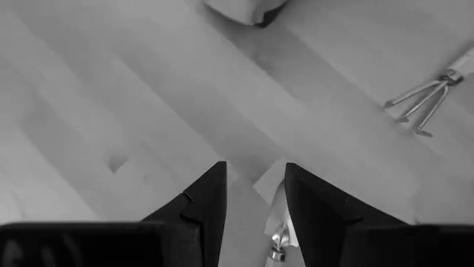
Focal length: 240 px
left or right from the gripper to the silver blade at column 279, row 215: right
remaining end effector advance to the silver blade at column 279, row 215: 9 cm
